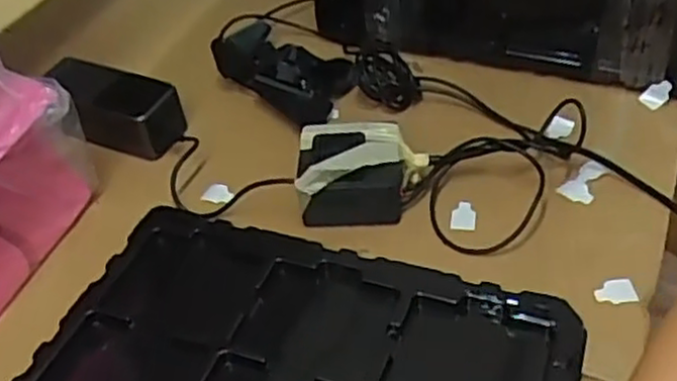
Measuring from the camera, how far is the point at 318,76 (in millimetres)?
640

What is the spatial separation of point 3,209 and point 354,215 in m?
0.251

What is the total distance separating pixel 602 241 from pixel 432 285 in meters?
0.131

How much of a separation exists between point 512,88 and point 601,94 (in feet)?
0.262

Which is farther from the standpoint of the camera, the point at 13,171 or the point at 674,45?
the point at 674,45

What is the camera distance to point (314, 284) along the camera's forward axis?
0.516 metres

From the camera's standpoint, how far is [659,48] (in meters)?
0.587

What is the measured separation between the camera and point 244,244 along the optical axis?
0.548 metres

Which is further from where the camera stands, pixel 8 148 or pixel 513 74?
pixel 513 74

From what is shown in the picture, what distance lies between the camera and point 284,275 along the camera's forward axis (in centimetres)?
52.0

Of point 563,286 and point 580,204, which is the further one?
point 580,204

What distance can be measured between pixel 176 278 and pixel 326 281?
0.369 feet

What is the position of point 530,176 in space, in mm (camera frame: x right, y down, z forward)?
(153, -11, 572)

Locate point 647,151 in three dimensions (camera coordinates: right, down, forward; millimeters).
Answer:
(252, -32, 585)

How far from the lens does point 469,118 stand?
627mm

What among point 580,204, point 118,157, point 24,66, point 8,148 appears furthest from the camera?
point 24,66

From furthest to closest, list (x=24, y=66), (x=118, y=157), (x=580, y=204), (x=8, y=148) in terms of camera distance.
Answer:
(x=24, y=66) > (x=118, y=157) > (x=580, y=204) > (x=8, y=148)

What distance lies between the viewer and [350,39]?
703 millimetres

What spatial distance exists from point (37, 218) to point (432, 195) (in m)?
0.296

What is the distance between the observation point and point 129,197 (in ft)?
2.032

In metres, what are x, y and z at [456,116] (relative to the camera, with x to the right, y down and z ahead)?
(0.103, -0.065, 0.633)

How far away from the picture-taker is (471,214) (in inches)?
21.79

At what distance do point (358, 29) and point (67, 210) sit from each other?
312 millimetres
